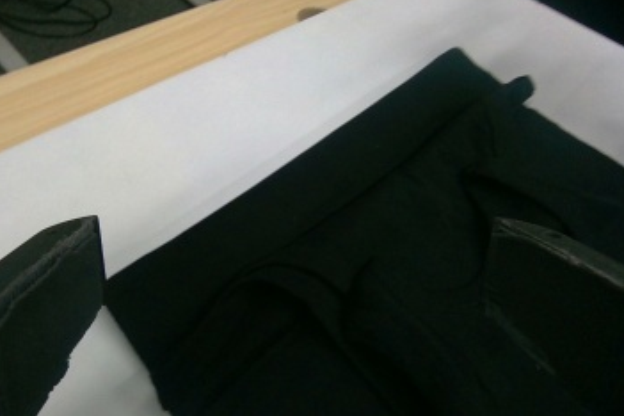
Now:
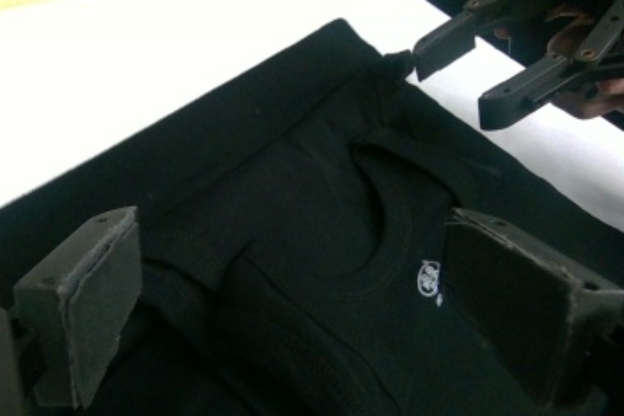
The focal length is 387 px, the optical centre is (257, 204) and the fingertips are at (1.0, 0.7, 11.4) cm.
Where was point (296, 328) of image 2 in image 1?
[409, 328]
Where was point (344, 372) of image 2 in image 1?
[448, 366]
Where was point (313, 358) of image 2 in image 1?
[423, 352]
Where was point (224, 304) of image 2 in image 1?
[353, 305]
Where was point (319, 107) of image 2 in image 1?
[432, 140]
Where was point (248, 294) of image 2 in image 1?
[372, 299]
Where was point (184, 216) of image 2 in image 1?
[320, 235]
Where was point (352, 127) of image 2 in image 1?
[464, 157]
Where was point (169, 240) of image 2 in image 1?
[311, 253]
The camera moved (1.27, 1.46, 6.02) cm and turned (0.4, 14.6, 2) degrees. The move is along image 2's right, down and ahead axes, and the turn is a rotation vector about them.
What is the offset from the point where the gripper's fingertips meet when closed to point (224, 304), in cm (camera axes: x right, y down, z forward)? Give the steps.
Match in image 1: (353, 305)
Lens distortion: small
Corrected for the turn = (353, 305) rotated by (-0.4, -14.6, -2) degrees = (256, 303)
Disparity in x = 256 - 224 = 32 px
Pixels from centre = 256 - 257 = -1 px
Depth = (focal length · move right - pixels from centre · move ahead) / disparity = (387 · 1.27 - (-1) · 6.02) / 32 = (491.49 - (-6.02)) / 32 = 497.51 / 32 = 15.5 cm
Right of the camera = (x - centre x) · depth / focal length = (224 - 257) · 15.5 / 387 = -1.3 cm
Down from the camera = (y - centre y) · depth / focal length = (304 - 204) · 15.5 / 387 = 4.0 cm
Offset = (right, down, depth) - fingertips = (-1.3, 4.0, 15.5) - (1.0, 0.7, 11.4) = (-2.3, 3.3, 4.1) cm
If I closed now, would that point be between the fingertips? no
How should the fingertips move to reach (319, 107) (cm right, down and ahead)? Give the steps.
Match in image 1: (432, 140)
Lens distortion: small
Corrected for the turn = (432, 140) rotated by (-0.4, -14.6, -2) degrees = (321, 144)
Disparity in y = 144 - 107 = 37 px
Pixels from centre = 144 - 204 = -60 px
Depth = (focal length · move down - pixels from centre · move ahead) / disparity = (387 · 1.46 - (-60) · 6.02) / 37 = (565.02 - (-361.2)) / 37 = 926.22 / 37 = 25.0 cm
Right of the camera = (x - centre x) · depth / focal length = (319 - 257) · 25.0 / 387 = 4.0 cm
Down from the camera = (y - centre y) · depth / focal length = (107 - 204) · 25.0 / 387 = -6.3 cm
Offset = (right, down, depth) - fingertips = (4.0, -6.3, 25.0) - (1.0, 0.7, 11.4) = (3.0, -7.0, 13.6) cm
If I closed now, would that point be between the fingertips? no
